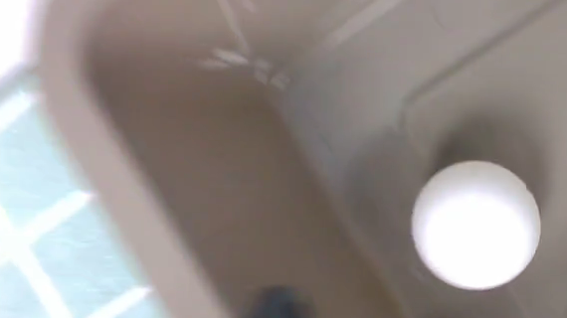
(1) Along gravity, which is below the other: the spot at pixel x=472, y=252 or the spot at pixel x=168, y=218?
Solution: The spot at pixel x=472, y=252
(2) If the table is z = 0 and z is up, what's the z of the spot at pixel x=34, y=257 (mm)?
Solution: Approximately 0 mm
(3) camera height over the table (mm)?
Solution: Approximately 290 mm
